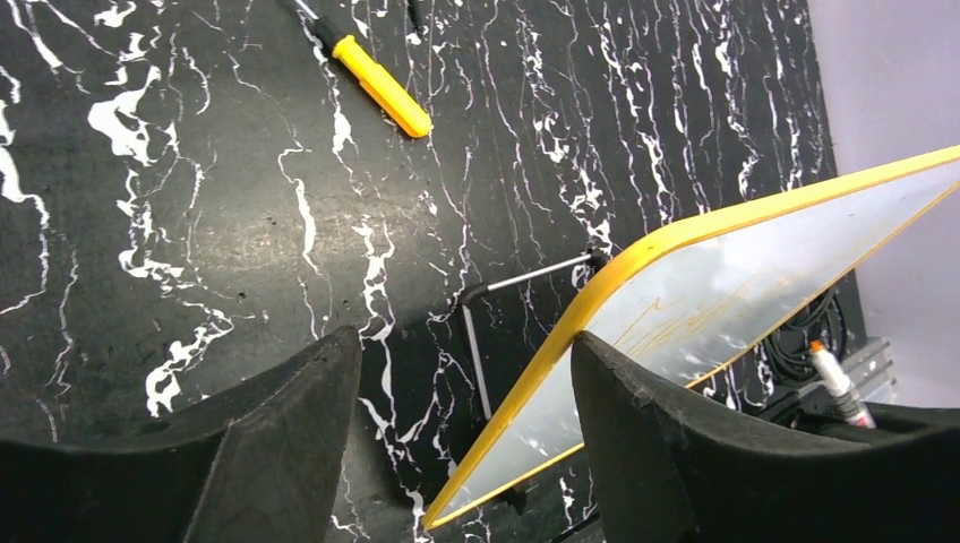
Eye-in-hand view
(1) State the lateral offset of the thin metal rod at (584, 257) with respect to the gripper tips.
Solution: My estimate is 10.5 cm right.
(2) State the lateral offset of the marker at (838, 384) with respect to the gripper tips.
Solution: My estimate is 19.6 cm right.
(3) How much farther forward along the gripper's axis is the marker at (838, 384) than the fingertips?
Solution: Estimated 3.7 cm.
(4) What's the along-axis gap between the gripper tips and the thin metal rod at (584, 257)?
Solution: Roughly 21.4 cm ahead of the tips.
